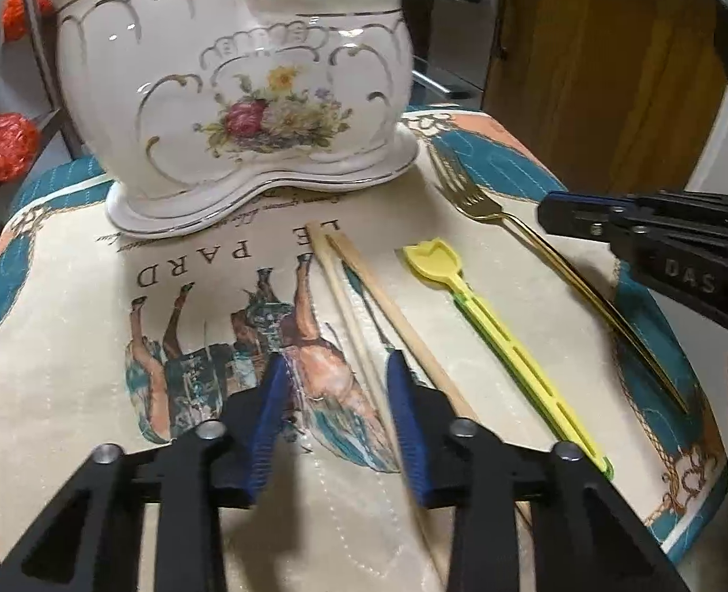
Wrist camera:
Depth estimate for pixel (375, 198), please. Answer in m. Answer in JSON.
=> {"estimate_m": 0.199}
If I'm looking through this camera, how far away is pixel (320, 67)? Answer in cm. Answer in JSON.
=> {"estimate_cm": 12.2}
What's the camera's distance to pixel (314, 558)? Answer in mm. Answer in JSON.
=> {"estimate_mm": 89}
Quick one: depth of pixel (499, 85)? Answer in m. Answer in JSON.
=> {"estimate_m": 0.518}
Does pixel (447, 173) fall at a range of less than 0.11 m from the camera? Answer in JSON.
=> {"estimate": false}
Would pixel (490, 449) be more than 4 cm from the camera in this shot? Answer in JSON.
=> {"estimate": true}
